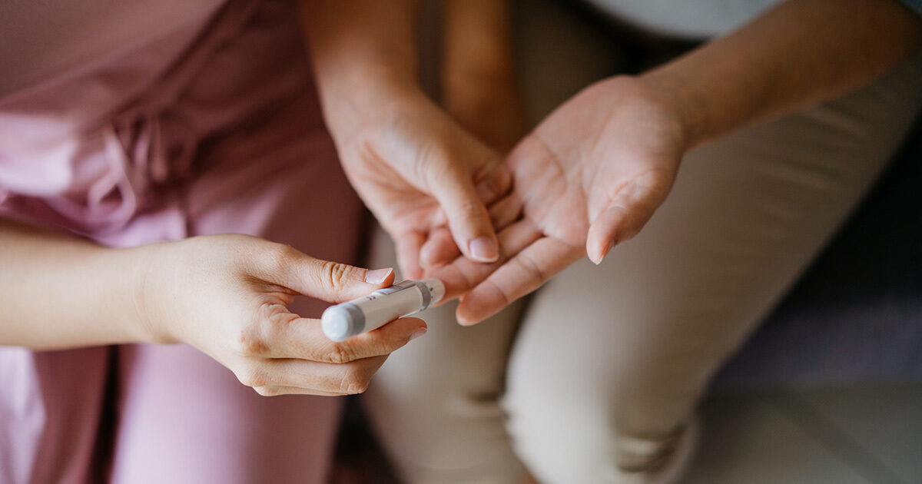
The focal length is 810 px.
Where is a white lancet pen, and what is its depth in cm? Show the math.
Position in the image: (379, 308)
Endpoints: (323, 328), (444, 286)
Apparent size = √((444 − 323)² + (328 − 286)²) = 128 px
Physical size ≈ 7.0 cm
Depth = focal length × physical size ÷ apparent size = 810 × 7.0 ÷ 128 = 44.3 cm
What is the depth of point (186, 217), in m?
0.648
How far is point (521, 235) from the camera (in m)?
0.615
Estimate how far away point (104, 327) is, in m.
0.564
